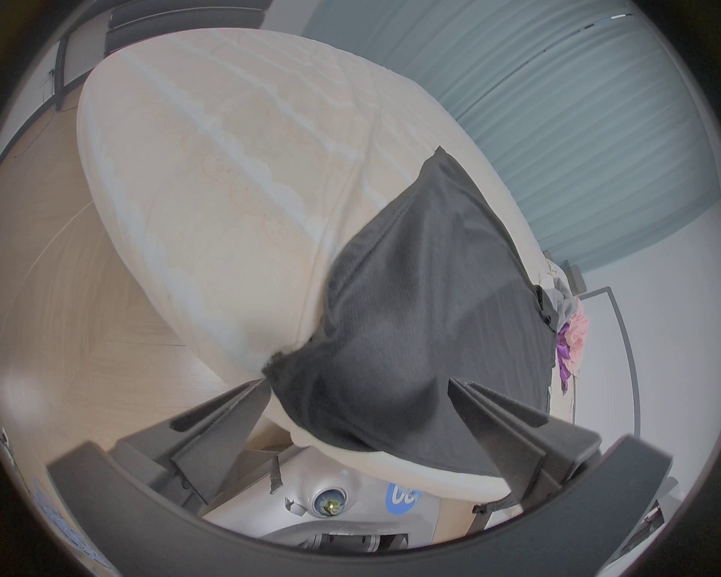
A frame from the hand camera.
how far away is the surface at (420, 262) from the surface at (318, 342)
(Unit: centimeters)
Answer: ~9.4 centimeters
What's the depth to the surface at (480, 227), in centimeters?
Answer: ~26.0 centimeters
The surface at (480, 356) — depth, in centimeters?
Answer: ~16.5 centimeters
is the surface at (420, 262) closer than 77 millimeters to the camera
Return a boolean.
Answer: false
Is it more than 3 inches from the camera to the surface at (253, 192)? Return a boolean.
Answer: true
